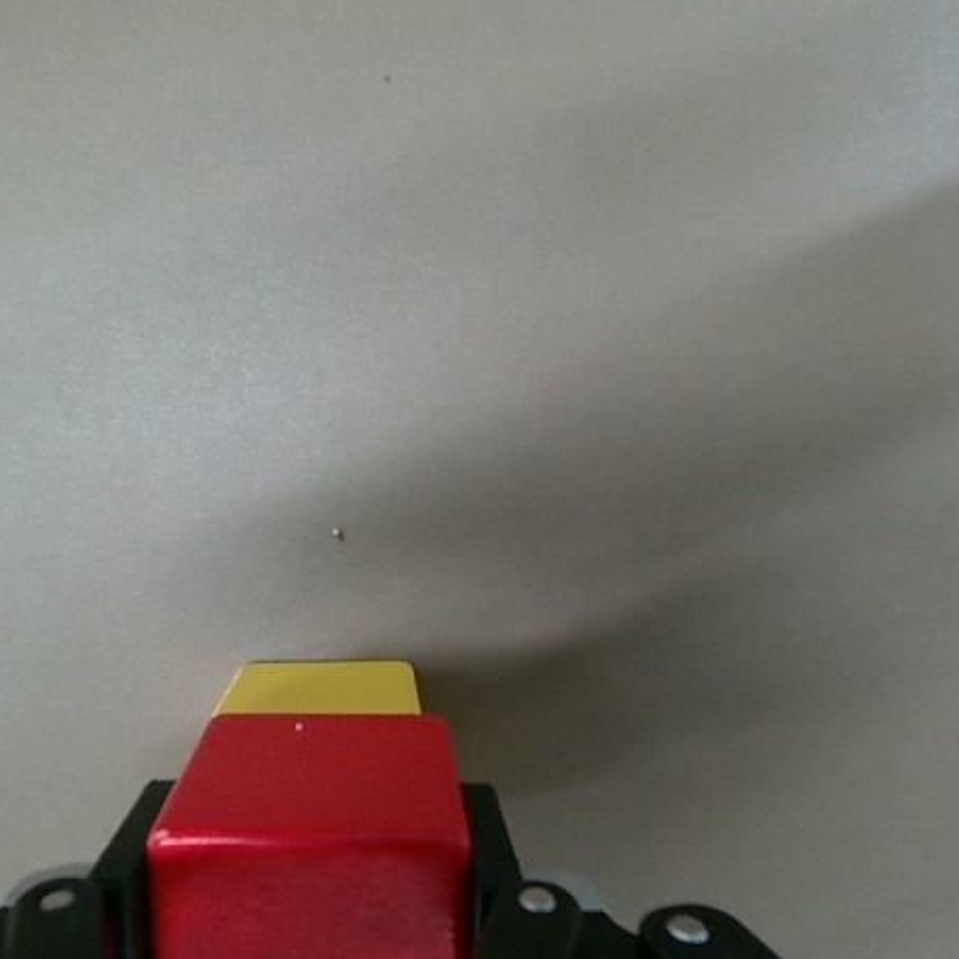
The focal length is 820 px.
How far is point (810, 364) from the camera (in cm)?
23.2
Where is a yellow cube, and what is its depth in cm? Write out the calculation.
Position in the image: (317, 691)
Endpoints: (227, 688), (417, 688)
Span in pixels = 417 - 227 = 190 px
True span ≈ 5.0 cm
Depth = focal length × true span / span in pixels = 820 × 5.0 / 190 = 21.6 cm
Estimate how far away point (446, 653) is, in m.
0.240
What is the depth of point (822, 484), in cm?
23.5
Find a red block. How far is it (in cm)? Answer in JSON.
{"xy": [305, 856], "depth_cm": 12.3}
